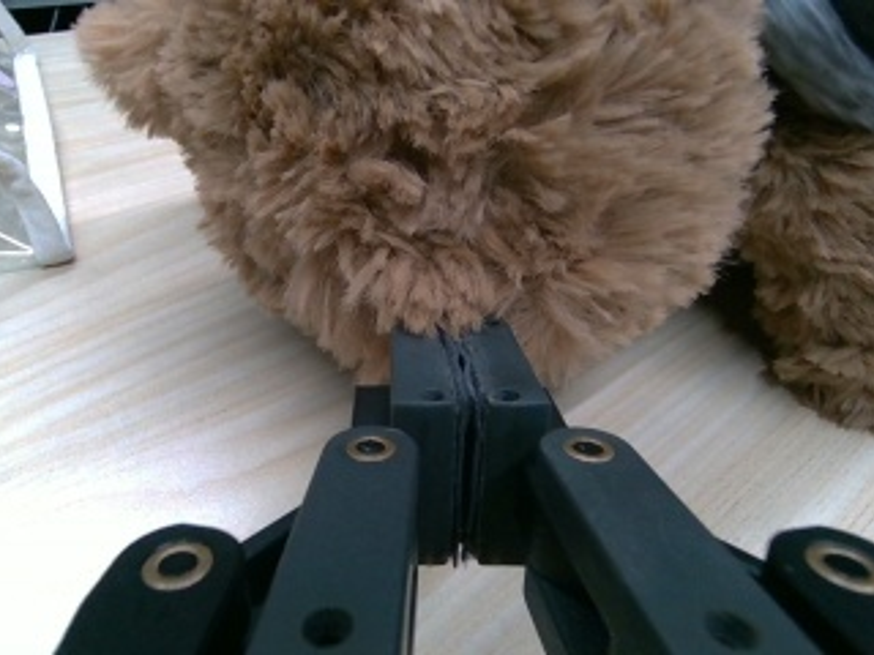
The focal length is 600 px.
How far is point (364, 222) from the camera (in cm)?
9.8
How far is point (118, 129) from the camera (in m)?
0.271
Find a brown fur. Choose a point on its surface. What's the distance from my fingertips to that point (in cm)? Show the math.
Where the fingertips would meet: at (443, 367), depth ≈ 11.4 cm
Brown fur: at (858, 236), depth ≈ 15.2 cm
Forward = object depth - fingertip depth = 15.2 - 11.4 = 3.8 cm
Right of the fingertips ≈ 11.1 cm
Down from the fingertips ≈ -3.1 cm
Straight-line distance = √(forward² + right² + down²) = √(3.8² + 11.1² + (-3.1)²) = 12.1 cm
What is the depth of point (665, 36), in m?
0.104
